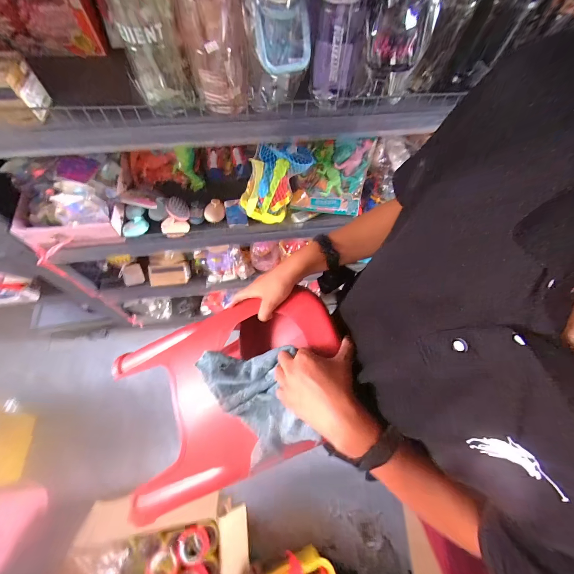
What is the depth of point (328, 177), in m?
0.876
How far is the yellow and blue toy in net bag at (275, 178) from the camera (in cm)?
84.9
